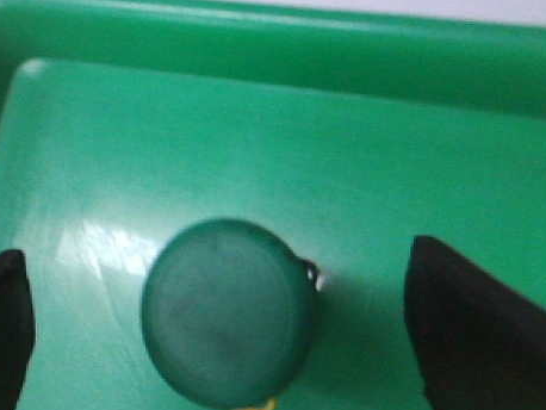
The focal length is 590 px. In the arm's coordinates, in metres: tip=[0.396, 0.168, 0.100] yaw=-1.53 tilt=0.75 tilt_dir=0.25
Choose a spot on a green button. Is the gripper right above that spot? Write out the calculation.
Green button: at (229, 296)
Going straight down, the gripper lands at: (239, 295)
Offset right in the image ≈ -0.003 m
Offset up in the image ≈ 0.000 m
Image right, in the arm's axes = (cos(yaw), sin(yaw)) = (cos(-1.53), sin(-1.53)) = (0.041, -0.999)
Image up, in the arm's axes = (-sin(yaw), cos(yaw)) = (0.999, 0.041)
Move = offset right × image right + offset up × image up = -0.003 × (0.041, -0.999) + 0.000 × (0.999, 0.041) = (0.000, 0.003) m
Target = tip + move = (0.396, 0.168) + (0.000, 0.003) = (0.396, 0.171) m
Length of the move = √(0.000² + 0.003²) = 0.003 m
Lined up (within 0.02 m)? 0.003 < 0.02, so yes
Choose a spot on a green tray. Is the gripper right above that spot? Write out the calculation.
Green tray: at (353, 135)
Going straight down, the gripper lands at: (239, 295)
Offset right in the image ≈ 0.031 m
Offset up in the image ≈ 0.062 m
Image right, in the arm's axes = (cos(yaw), sin(yaw)) = (cos(-1.53), sin(-1.53)) = (0.041, -0.999)
Image up, in the arm's axes = (-sin(yaw), cos(yaw)) = (0.999, 0.041)
Move = offset right × image right + offset up × image up = 0.031 × (0.041, -0.999) + 0.062 × (0.999, 0.041) = (0.063, -0.028) m
Target = tip + move = (0.396, 0.168) + (0.063, -0.028) = (0.459, 0.140) m
Length of the move = √(0.063² + (-0.028)²) = 0.069 m
Lined up (within 0.02 m)? 0.069 ≥ 0.02, so no
